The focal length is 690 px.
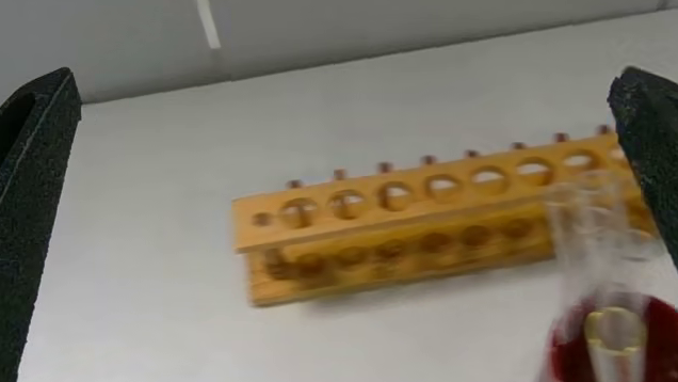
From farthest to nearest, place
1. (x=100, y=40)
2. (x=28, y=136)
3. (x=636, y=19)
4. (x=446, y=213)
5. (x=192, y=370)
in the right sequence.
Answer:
(x=636, y=19) → (x=100, y=40) → (x=192, y=370) → (x=446, y=213) → (x=28, y=136)

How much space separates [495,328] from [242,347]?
0.169 m

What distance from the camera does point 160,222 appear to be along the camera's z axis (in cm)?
53.8

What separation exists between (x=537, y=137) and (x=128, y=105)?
35.4 cm

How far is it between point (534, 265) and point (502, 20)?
0.236 meters

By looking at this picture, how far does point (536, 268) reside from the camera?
49.5 cm

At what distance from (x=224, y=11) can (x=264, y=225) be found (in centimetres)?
22.4

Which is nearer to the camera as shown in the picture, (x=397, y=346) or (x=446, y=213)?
(x=446, y=213)

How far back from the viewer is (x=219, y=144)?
0.576m

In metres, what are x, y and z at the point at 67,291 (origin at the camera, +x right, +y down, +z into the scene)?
(-0.202, 0.074, 0.510)

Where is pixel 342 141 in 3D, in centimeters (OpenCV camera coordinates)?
(0.2, -4.2, 56.8)

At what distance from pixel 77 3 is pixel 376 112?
10.32 inches

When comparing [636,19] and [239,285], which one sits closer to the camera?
[239,285]

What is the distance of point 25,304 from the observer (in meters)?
0.098

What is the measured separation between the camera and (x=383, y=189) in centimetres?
43.8

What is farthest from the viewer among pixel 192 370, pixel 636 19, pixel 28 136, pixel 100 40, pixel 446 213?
pixel 636 19

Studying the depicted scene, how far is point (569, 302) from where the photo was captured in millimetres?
365

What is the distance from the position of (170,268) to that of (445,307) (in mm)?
201

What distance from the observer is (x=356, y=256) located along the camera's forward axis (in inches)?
19.55

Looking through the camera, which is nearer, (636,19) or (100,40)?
(100,40)

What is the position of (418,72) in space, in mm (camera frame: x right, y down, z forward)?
(69, -106, 606)

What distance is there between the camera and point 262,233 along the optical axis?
0.423 metres

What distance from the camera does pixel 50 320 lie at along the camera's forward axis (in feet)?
1.633
